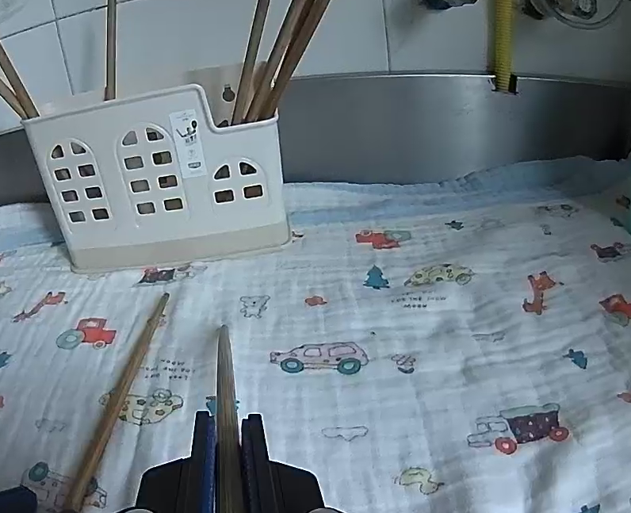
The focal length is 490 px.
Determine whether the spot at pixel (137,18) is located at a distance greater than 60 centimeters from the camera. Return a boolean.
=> false
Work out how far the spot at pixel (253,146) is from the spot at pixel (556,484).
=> The spot at pixel (253,146) and the spot at pixel (556,484) are 29 centimeters apart.
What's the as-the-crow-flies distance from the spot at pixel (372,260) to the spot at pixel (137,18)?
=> The spot at pixel (372,260) and the spot at pixel (137,18) are 33 centimeters apart.
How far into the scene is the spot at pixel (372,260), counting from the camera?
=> In this image, the depth of the spot at pixel (372,260) is roughly 37 centimeters.
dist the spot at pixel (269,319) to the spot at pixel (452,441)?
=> The distance separating the spot at pixel (269,319) and the spot at pixel (452,441) is roughly 14 centimeters.
